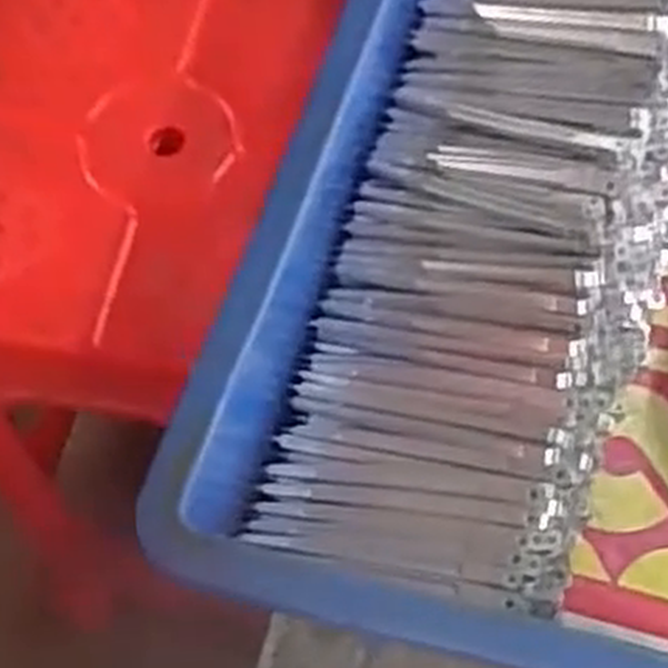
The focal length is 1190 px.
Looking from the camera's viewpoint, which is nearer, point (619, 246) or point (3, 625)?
point (619, 246)

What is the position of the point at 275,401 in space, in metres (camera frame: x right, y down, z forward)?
(-0.019, 0.023, 0.396)

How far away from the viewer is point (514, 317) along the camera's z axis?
1.204ft

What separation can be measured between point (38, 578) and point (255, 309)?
2.399 ft

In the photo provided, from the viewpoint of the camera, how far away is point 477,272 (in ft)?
1.244

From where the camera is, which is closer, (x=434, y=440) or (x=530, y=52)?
(x=434, y=440)

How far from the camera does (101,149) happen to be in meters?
0.723

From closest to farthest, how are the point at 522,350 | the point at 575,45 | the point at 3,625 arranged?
the point at 522,350 < the point at 575,45 < the point at 3,625

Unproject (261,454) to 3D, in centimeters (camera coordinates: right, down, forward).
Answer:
(-2.3, 3.9, 38.7)

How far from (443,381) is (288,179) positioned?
3.22 inches

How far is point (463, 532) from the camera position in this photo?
0.352m

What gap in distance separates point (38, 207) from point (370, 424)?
0.372 metres

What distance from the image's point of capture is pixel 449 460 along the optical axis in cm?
36.4

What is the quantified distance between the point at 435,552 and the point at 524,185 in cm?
12.1

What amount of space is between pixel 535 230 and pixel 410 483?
88 mm

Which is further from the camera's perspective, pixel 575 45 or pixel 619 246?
pixel 575 45

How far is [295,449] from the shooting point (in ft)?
1.259

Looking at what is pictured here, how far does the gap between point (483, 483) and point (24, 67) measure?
1.631 ft

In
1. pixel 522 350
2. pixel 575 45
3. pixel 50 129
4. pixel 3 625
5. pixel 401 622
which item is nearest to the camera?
pixel 401 622

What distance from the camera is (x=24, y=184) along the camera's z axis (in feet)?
2.311

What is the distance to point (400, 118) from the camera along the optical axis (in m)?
0.425

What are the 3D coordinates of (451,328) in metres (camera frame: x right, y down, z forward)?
(0.037, -0.002, 0.377)

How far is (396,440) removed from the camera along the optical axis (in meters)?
0.374
